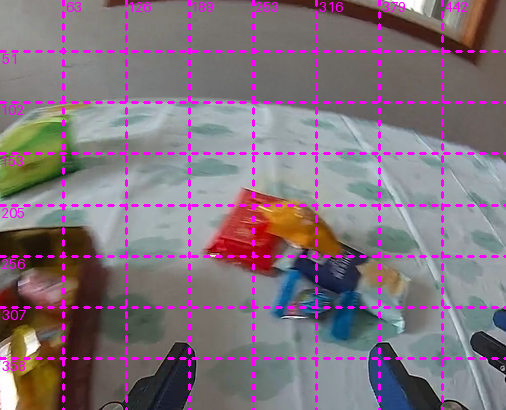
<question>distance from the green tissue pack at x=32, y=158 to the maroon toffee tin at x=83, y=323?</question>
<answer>approximately 27.6 centimetres</answer>
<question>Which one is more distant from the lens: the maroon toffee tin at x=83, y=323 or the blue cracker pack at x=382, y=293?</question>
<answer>the blue cracker pack</answer>
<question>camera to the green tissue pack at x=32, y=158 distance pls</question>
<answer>approximately 33.4 centimetres</answer>
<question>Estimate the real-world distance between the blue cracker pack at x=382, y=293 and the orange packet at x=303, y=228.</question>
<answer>approximately 8.9 centimetres</answer>
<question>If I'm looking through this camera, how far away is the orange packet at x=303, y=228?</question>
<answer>approximately 26.6 centimetres</answer>
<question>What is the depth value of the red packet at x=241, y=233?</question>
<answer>approximately 29.0 centimetres</answer>
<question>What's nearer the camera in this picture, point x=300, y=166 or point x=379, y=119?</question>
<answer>point x=300, y=166</answer>
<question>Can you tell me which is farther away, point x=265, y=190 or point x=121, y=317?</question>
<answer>point x=265, y=190</answer>
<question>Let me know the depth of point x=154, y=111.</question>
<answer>approximately 54.5 centimetres</answer>
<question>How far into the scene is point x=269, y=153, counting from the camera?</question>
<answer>approximately 44.5 centimetres</answer>
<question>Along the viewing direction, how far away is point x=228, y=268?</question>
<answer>approximately 27.1 centimetres</answer>
